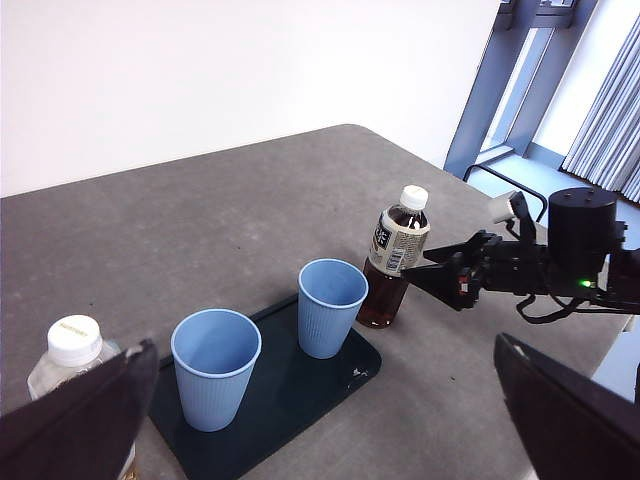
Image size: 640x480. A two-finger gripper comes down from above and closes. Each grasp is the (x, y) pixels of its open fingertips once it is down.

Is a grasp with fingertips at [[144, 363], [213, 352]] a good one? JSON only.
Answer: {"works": true}

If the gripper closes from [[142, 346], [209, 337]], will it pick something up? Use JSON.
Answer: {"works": false, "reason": "slips"}

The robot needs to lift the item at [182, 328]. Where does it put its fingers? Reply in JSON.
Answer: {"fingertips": [[167, 358], [262, 359]]}

